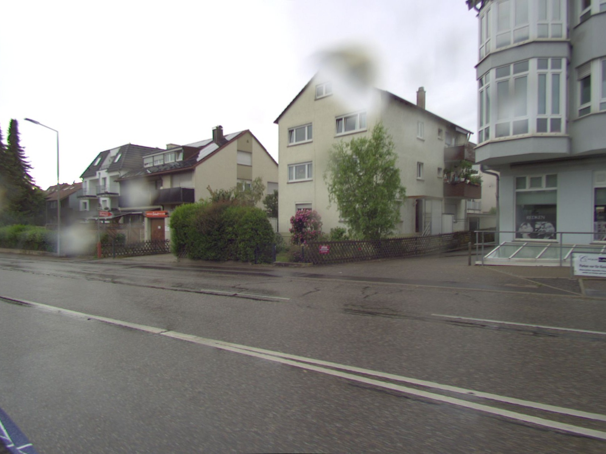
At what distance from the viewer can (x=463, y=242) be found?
81.4 feet

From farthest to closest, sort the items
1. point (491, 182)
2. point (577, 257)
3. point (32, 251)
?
point (491, 182) > point (32, 251) > point (577, 257)

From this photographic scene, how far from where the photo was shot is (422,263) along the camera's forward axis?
1473cm

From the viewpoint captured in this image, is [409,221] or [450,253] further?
[409,221]

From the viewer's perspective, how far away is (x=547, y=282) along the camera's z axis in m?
9.69

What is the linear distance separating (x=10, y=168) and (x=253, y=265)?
54526 millimetres

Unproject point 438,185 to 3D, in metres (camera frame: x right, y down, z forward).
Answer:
(10.12, -3.06, 28.57)

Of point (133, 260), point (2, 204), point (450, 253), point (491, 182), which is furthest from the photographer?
point (2, 204)

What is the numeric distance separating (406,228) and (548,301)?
1170 centimetres

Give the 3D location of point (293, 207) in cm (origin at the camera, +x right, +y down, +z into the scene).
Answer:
(-72, -143, 2790)

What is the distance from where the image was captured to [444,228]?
26252 millimetres

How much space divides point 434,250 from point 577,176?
30.8ft

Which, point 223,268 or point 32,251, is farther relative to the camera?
point 32,251

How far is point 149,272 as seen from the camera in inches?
594

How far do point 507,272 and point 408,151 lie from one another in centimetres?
1553

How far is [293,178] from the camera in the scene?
27925mm

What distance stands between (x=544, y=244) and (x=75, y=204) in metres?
63.4

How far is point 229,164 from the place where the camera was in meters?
34.5

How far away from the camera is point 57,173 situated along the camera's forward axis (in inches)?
983

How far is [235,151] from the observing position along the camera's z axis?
35.1m

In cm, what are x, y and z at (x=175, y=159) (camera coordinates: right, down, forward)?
(-1235, -631, 3620)

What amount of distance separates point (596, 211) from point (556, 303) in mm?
3356

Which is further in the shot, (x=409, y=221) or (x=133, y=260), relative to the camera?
(x=409, y=221)
